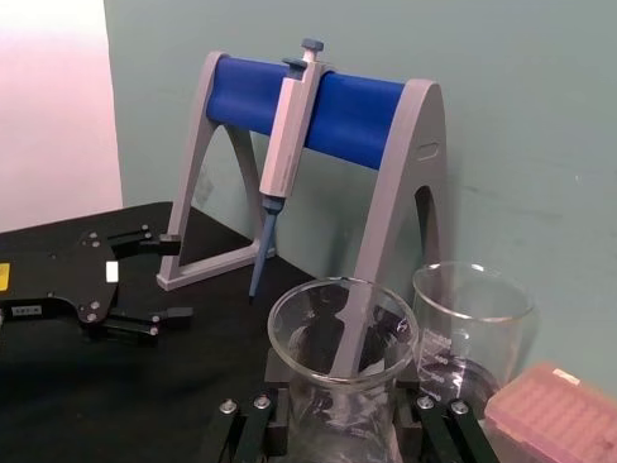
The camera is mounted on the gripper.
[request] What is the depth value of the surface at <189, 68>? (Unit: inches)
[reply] 30.2 in
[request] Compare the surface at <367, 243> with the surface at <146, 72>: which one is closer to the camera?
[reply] the surface at <367, 243>
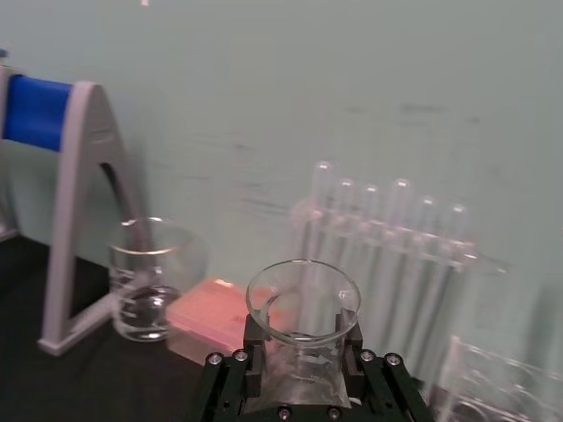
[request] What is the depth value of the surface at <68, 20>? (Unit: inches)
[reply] 18.2 in
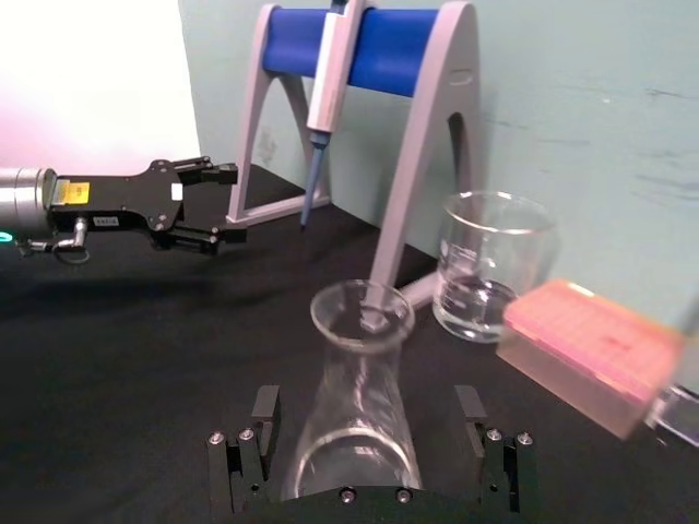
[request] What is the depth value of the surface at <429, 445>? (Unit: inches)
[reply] 11.9 in
